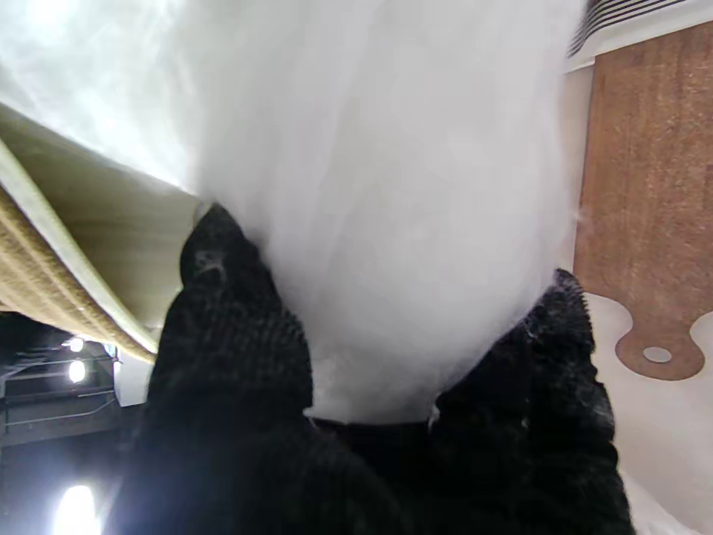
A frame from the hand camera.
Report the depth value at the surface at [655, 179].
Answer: Approximately 344 millimeters.
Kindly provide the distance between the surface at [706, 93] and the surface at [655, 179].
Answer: Approximately 76 millimeters.
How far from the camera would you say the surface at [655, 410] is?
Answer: Approximately 337 millimeters.
